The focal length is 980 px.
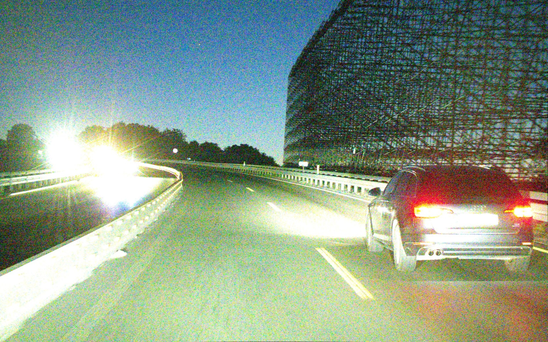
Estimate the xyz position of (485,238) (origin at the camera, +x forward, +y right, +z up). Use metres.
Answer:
(11.35, 2.47, -0.82)

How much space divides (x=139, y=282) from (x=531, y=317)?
4.81 metres

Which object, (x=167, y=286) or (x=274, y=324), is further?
(x=167, y=286)

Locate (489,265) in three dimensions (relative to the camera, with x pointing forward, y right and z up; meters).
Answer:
(11.28, 2.51, -1.12)

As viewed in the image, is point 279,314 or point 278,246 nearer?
point 279,314

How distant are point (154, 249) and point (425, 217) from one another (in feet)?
19.6

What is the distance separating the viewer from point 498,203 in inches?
450

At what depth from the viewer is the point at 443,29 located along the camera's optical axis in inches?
2203

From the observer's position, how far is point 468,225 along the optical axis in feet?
37.5

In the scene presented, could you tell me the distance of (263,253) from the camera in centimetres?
1560

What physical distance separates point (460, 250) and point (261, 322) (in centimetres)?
324

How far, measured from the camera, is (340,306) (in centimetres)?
1018

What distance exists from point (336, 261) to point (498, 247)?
379cm

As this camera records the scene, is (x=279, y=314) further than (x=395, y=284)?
No

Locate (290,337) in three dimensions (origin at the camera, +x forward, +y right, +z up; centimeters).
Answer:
(833, 16, -144)

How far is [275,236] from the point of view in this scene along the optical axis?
1915cm

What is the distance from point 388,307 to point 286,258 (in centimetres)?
485

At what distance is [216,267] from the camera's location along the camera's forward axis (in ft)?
44.8

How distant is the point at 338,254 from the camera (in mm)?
15806

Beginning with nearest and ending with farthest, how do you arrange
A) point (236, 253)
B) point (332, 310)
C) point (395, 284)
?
point (332, 310)
point (395, 284)
point (236, 253)

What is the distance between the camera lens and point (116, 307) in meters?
9.98

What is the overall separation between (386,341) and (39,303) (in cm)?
342

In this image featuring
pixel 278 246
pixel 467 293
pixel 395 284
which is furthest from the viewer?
pixel 278 246
